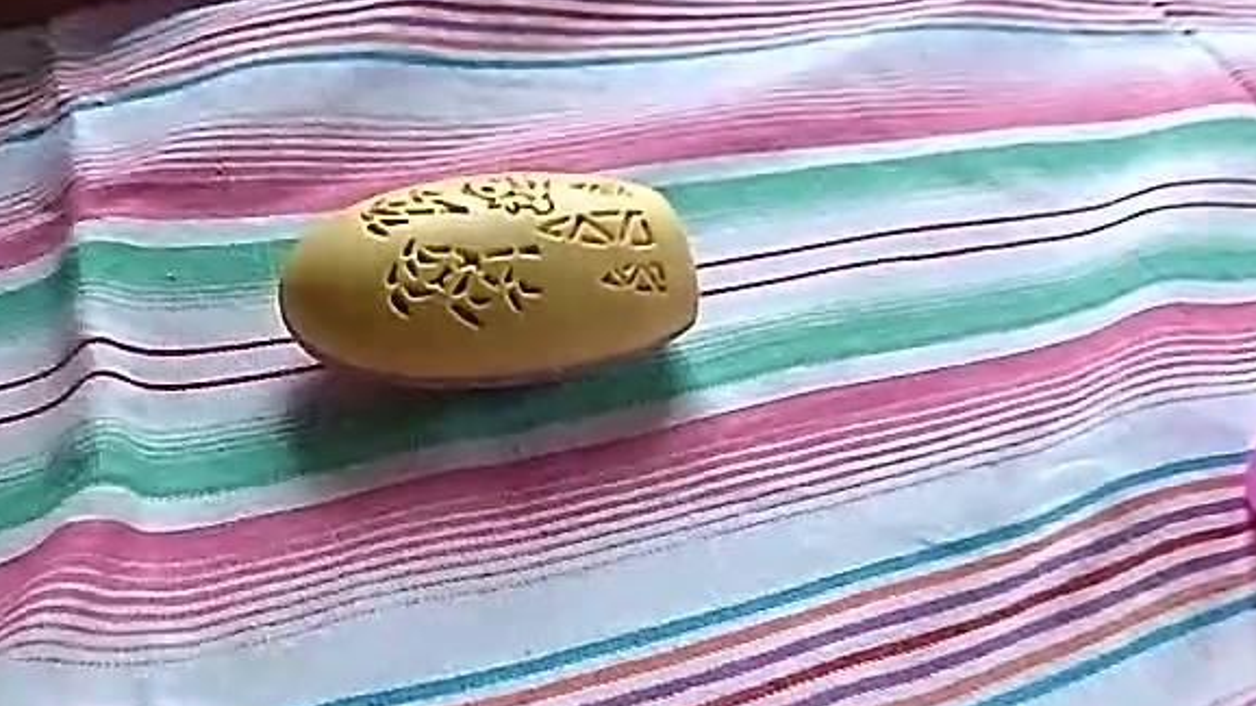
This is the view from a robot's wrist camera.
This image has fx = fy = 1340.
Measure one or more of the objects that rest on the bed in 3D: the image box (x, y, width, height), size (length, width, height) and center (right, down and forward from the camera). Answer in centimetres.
1. yellow oval case: [278, 172, 420, 215]; [7.0, 3.3, 2.4]; [-2.4, -0.9, 23.5] cm

